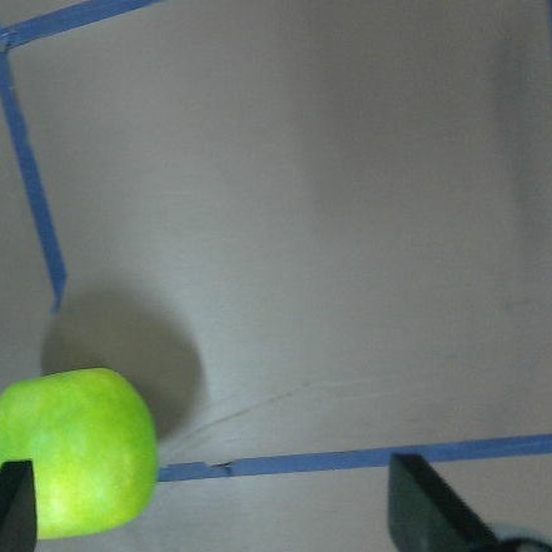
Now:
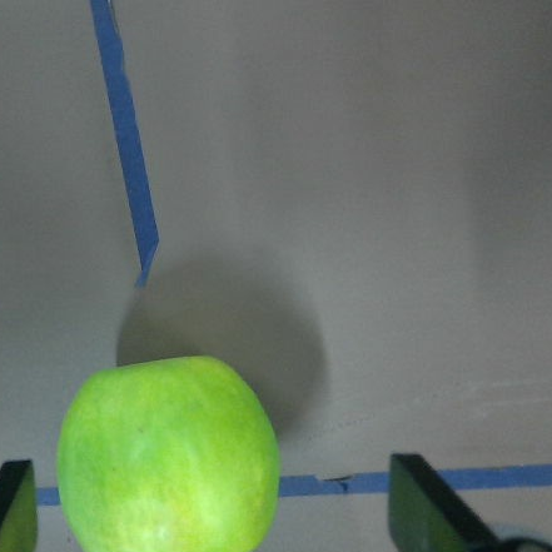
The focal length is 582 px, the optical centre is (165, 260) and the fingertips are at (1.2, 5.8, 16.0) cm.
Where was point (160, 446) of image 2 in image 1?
[48, 440]
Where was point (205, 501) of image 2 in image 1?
[81, 480]
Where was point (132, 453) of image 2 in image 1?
[27, 446]
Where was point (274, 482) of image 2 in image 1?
[150, 466]
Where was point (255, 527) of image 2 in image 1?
[126, 500]
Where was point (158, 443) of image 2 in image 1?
[46, 438]
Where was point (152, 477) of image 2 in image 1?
[41, 463]
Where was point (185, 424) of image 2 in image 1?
[68, 423]
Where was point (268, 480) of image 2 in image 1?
[139, 464]
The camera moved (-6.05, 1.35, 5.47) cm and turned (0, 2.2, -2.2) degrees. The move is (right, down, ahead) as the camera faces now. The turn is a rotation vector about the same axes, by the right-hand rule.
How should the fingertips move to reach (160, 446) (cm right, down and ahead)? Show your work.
In image 1: (48, 440)
Lens distortion: small
Corrected for the turn = (48, 440) rotated by (0, -2.2, 2.2) degrees = (18, 436)
Parallax in x = 18 - 160 = -142 px
Pixels from centre = 18 - 165 = -147 px
Depth = (focal length * move right - pixels from centre * move ahead) / parallax = (582 * (-6.05) - (-147) * 5.47) / (-142) = (-3521.1 - (-804.09)) / (-142) = -2717.01 / (-142) = 19.1 cm
Right of the camera = (x - centre x) * depth / focal length = (160 - 165) * 19.1 / 582 = -0.2 cm
Down from the camera = (y - centre y) * depth / focal length = (446 - 260) * 19.1 / 582 = 6.1 cm
From the fingertips = (right, down, depth) - fingertips = (-0.2, 6.1, 19.1) - (1.2, 5.8, 16.0) = (-1.4, 0.3, 3.1) cm
Between the fingers? no
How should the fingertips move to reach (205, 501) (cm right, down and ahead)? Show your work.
In image 1: (81, 480)
Lens distortion: small
Corrected for the turn = (81, 480) rotated by (0, -2.2, 2.2) degrees = (50, 478)
Parallax in x = 50 - 205 = -155 px
Pixels from centre = 50 - 165 = -115 px
Depth = (focal length * move right - pixels from centre * move ahead) / parallax = (582 * (-6.05) - (-115) * 5.47) / (-155) = (-3521.1 - (-629.05)) / (-155) = -2892.05 / (-155) = 18.7 cm
Right of the camera = (x - centre x) * depth / focal length = (205 - 165) * 18.7 / 582 = 1.3 cm
Down from the camera = (y - centre y) * depth / focal length = (501 - 260) * 18.7 / 582 = 7.7 cm
From the fingertips = (right, down, depth) - fingertips = (1.3, 7.7, 18.7) - (1.2, 5.8, 16.0) = (0.1, 1.9, 2.7) cm
Between the fingers? no
